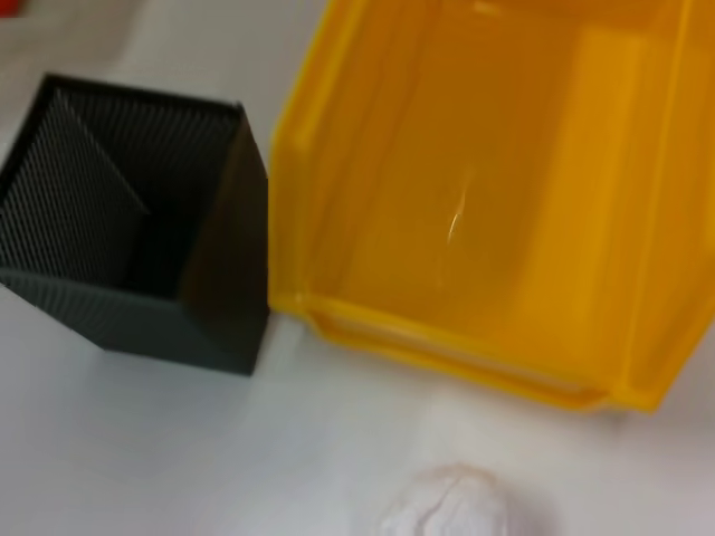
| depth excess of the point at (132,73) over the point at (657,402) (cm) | 12.6 |
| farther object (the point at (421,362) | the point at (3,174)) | point at (421,362) |
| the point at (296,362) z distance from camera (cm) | 30.2 |
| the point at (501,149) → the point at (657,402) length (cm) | 14.9 |
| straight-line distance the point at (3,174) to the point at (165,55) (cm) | 16.5 |
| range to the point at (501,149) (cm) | 33.8 |
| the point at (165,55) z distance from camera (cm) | 37.0 |
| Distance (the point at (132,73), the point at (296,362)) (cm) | 18.6 |
